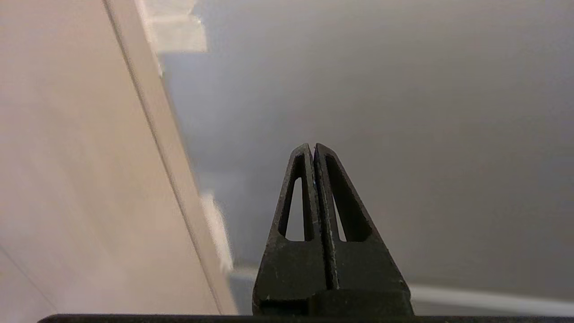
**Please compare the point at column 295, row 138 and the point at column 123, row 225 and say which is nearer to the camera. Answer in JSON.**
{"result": "point at column 295, row 138"}

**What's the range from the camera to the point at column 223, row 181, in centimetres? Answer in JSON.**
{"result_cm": 39.1}

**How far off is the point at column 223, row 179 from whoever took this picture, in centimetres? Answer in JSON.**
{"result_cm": 39.0}

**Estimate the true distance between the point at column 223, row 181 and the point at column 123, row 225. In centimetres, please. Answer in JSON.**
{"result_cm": 22.6}

